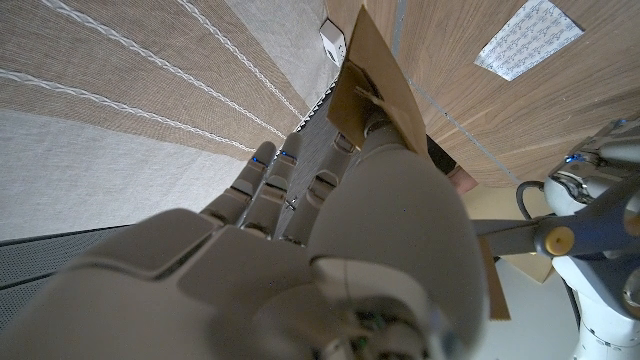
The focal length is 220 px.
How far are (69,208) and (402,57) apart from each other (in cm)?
80.6

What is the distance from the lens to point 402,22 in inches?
17.76

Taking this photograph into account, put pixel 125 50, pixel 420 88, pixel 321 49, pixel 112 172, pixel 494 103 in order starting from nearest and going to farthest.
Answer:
pixel 125 50
pixel 494 103
pixel 112 172
pixel 420 88
pixel 321 49

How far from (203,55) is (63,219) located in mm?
437

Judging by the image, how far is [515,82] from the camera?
13.69 inches

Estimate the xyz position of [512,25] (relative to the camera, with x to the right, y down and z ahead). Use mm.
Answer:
(242, -193, 286)

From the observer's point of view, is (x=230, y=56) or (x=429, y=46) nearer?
(x=429, y=46)

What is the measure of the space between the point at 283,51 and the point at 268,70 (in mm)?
62

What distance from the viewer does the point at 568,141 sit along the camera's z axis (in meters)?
0.352

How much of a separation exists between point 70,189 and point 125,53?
284mm

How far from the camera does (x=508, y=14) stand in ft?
0.922

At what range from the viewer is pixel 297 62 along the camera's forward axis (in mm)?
666

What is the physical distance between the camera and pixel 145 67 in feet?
1.285

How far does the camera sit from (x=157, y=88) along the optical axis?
1.410 feet

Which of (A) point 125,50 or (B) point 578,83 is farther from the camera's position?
(A) point 125,50

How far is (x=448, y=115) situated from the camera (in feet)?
1.911

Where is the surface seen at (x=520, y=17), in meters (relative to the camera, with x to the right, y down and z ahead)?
(0.240, -0.192, 0.272)

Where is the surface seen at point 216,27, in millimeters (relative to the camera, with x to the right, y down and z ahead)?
(-210, -288, 434)

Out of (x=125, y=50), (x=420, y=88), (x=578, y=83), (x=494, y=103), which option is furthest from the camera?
(x=420, y=88)

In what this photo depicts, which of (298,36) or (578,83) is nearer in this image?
(578,83)

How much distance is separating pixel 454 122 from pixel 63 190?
878mm

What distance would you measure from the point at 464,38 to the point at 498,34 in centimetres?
5.9

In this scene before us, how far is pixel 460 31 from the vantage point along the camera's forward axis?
358mm
